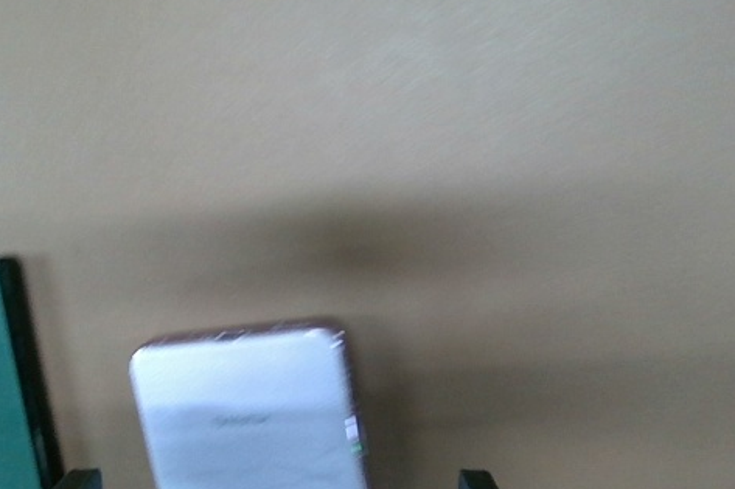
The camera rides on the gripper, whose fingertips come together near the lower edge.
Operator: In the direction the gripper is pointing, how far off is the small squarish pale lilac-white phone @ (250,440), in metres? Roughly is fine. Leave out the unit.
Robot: 0.04
